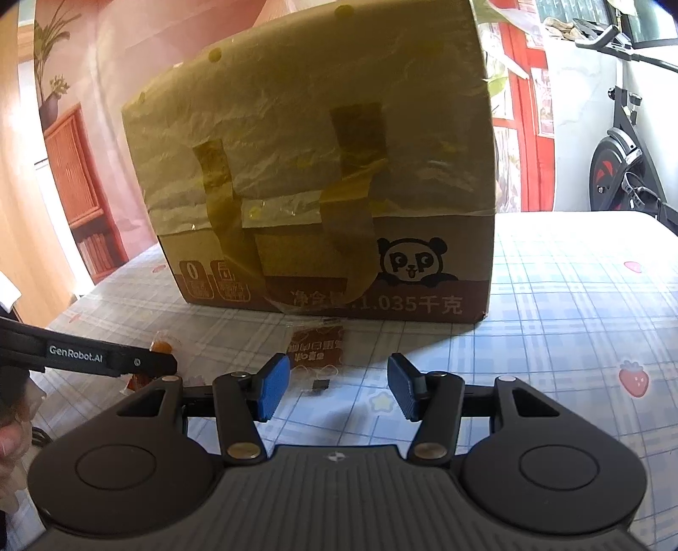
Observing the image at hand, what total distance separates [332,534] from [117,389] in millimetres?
265

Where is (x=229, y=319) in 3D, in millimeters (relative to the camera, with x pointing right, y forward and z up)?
(-97, 278, -35)

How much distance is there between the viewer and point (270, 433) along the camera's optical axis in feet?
0.547

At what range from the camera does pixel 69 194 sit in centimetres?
60.1

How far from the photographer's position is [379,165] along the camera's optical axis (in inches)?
6.92

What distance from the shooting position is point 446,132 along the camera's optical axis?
0.153 meters

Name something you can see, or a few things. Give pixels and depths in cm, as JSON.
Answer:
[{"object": "brown packet", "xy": [318, 350], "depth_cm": 22.1}]

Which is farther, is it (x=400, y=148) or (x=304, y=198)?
(x=304, y=198)

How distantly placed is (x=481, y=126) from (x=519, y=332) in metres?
0.136

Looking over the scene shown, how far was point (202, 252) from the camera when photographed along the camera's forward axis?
26.6 centimetres

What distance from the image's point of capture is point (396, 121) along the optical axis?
0.159 metres

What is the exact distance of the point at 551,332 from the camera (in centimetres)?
18.1

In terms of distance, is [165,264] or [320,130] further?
[165,264]

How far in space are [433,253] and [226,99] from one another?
0.558 ft

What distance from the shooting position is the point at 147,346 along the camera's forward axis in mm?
265

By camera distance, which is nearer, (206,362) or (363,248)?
(363,248)

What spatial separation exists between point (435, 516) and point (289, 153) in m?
0.196

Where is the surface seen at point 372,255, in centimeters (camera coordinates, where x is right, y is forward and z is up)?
(2.3, 19.9, 1.6)
